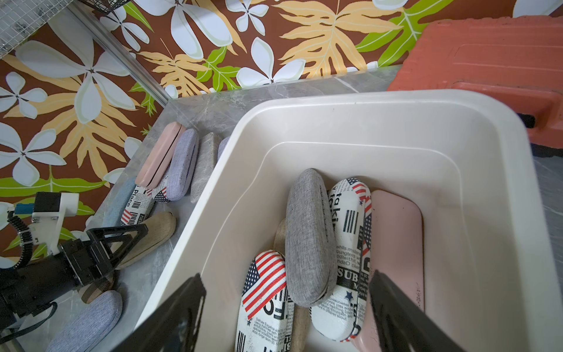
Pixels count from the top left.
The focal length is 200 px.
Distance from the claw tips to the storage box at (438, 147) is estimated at 0.178 m.
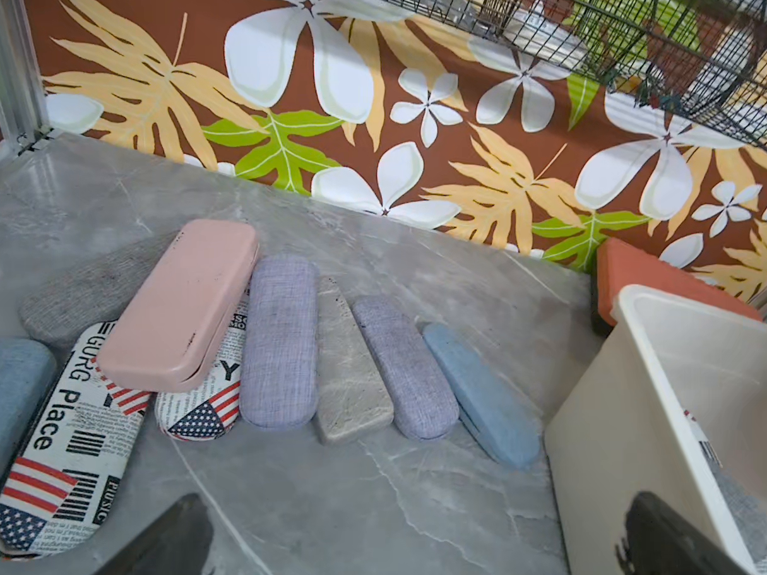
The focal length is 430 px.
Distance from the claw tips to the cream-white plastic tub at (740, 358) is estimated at 0.433 m.
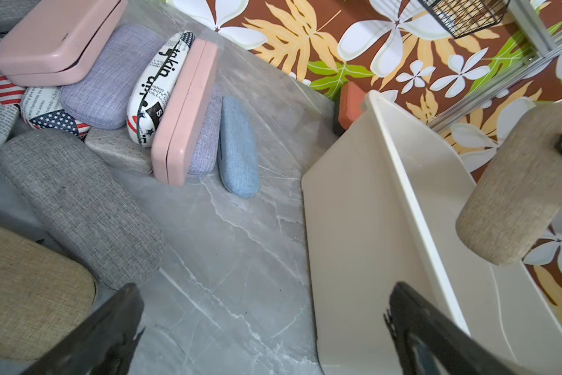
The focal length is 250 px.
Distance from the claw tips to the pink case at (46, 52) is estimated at 0.254 m.
